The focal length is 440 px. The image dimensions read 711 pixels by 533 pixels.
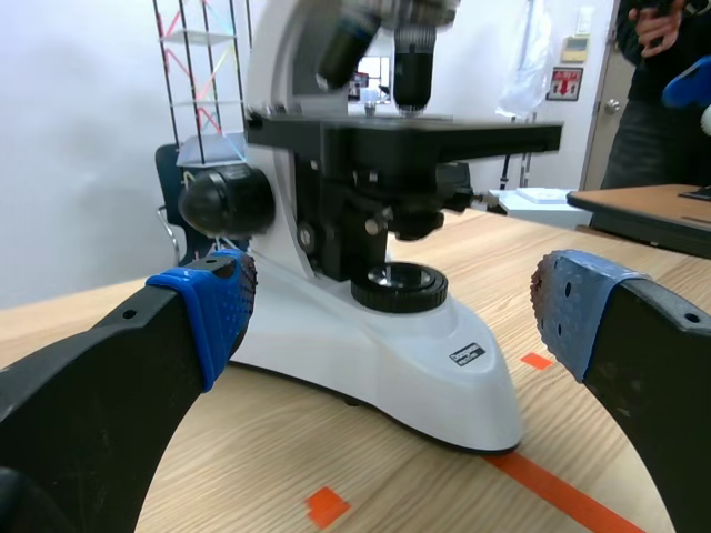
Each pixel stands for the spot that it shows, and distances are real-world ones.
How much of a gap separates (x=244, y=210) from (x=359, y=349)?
5.06 inches

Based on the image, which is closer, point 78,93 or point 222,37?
point 78,93

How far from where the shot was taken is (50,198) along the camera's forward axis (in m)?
1.110

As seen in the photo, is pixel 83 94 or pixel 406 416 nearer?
pixel 406 416

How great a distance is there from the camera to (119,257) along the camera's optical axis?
128.9cm

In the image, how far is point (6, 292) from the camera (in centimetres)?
108.0

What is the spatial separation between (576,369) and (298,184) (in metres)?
0.237

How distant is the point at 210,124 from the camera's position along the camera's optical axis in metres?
1.262

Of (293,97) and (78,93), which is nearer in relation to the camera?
(293,97)

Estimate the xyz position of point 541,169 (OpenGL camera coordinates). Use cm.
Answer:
(104.5, 60.4, -249.3)

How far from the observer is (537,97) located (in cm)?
218.9

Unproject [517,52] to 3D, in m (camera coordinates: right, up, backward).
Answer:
(0.809, 1.140, -2.222)

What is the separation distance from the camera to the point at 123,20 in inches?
45.67

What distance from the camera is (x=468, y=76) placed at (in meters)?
2.226

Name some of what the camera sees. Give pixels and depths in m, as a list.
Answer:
- microscope [378,278]: 0.290 m

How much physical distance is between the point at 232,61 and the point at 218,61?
1.84 inches

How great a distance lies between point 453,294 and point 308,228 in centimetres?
22.9

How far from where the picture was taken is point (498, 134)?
0.215 metres
